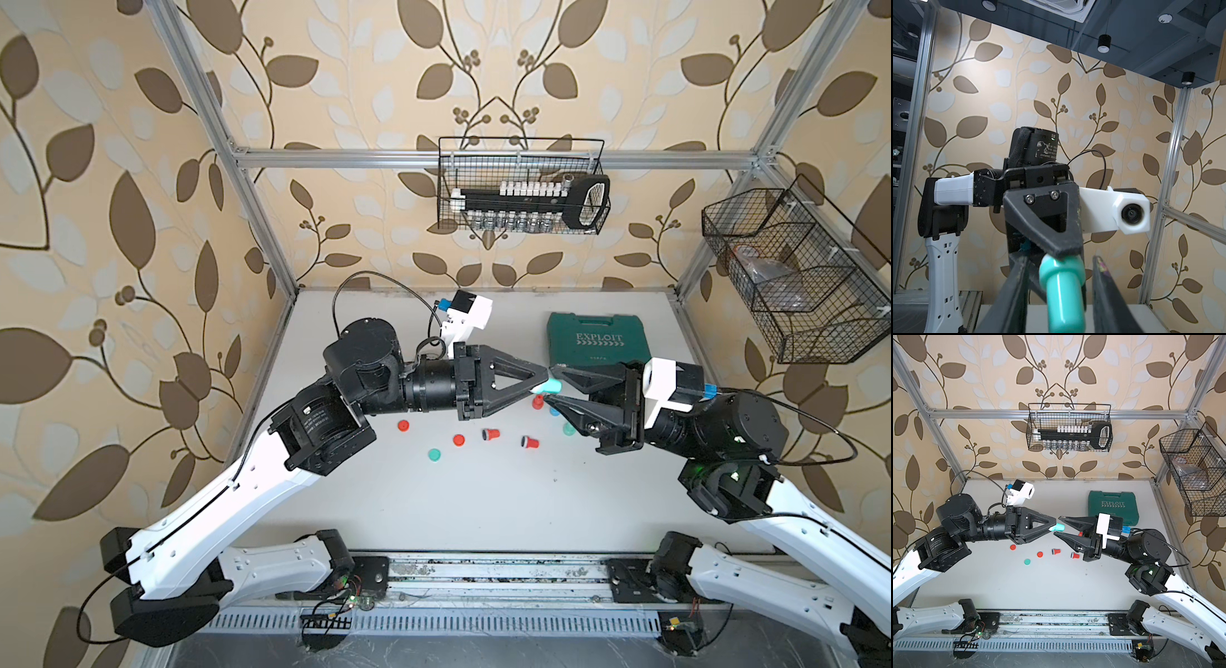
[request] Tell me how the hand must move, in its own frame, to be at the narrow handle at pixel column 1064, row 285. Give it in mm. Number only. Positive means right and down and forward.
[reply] [+1, +9, -2]
